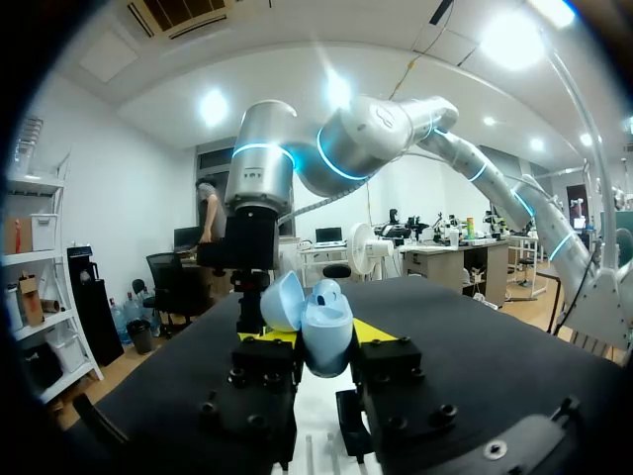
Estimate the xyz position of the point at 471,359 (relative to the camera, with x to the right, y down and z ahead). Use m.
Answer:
(0.196, 0.159, 0.196)

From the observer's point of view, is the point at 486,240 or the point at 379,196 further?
the point at 379,196

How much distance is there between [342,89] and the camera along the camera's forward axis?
6.302ft

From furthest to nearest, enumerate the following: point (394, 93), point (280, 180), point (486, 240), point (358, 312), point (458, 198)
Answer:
point (458, 198) > point (394, 93) > point (486, 240) > point (358, 312) > point (280, 180)

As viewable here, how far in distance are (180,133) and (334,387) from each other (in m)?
3.305

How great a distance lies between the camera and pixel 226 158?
110.46 inches

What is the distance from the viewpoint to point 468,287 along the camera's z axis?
156.1cm

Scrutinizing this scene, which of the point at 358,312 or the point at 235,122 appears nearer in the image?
the point at 358,312

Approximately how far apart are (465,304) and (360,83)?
2396mm

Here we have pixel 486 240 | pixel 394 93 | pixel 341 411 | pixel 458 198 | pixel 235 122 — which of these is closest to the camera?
pixel 341 411

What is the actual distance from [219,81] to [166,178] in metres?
1.629

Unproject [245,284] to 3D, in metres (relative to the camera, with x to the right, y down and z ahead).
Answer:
(-0.096, 0.051, 0.233)

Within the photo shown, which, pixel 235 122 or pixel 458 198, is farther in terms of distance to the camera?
pixel 458 198

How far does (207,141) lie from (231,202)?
3.213 m

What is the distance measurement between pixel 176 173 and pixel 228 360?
3.334m

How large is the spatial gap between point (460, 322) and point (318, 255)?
1.884m

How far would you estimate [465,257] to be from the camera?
1685 millimetres

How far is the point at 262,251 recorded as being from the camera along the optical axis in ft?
0.792

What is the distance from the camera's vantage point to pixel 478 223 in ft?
8.649

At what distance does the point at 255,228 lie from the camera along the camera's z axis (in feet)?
0.813

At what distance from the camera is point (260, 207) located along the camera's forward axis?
0.252 m

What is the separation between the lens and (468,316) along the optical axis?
32.6cm

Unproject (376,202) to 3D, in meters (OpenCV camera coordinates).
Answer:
(0.673, -0.529, 2.694)
